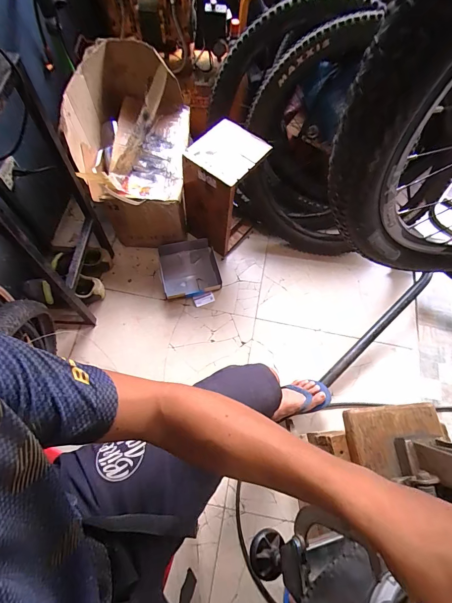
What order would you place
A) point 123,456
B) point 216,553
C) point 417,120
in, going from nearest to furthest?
point 417,120 → point 123,456 → point 216,553

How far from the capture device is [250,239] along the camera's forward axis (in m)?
1.291

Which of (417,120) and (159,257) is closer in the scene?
(417,120)

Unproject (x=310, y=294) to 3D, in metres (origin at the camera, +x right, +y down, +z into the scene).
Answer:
(0.322, -0.026, 1.226)

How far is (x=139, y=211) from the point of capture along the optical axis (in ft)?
3.399

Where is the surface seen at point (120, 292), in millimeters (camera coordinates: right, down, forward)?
(-381, -33, 1157)

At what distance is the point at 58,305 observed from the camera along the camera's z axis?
1.065m

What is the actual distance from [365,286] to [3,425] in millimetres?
1251

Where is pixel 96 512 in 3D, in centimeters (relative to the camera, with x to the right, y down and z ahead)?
(-17.3, 28.2, 42.8)

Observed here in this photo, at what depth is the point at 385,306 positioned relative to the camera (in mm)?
1226

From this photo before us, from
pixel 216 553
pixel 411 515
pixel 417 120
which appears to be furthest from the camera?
pixel 216 553

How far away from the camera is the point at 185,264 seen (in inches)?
48.98

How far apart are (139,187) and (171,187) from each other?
101 mm

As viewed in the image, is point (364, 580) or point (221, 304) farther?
point (221, 304)

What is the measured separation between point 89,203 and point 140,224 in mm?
168

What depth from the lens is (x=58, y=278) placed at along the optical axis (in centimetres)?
81.2

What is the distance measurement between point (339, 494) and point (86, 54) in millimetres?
1237

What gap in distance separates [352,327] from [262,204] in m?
0.575

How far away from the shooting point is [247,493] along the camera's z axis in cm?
94.0

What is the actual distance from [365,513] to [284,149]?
1.198 metres

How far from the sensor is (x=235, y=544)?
0.888m

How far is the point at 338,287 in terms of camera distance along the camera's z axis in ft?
4.050

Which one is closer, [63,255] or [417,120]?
[417,120]
